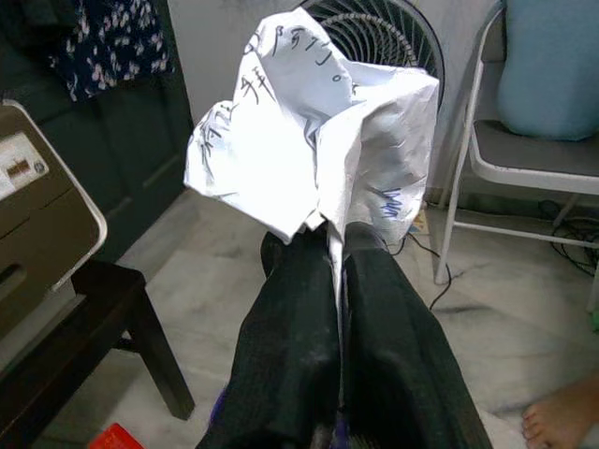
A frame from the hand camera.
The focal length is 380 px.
| deeper of the surface at (328, 183) and the surface at (470, 123) | the surface at (470, 123) |
| depth of the surface at (573, 135) | 37.7 inches |
| the surface at (571, 73) distance to camera | 36.5 inches |
| Distance (the surface at (470, 123), the surface at (572, 112)) | 9.1 inches |
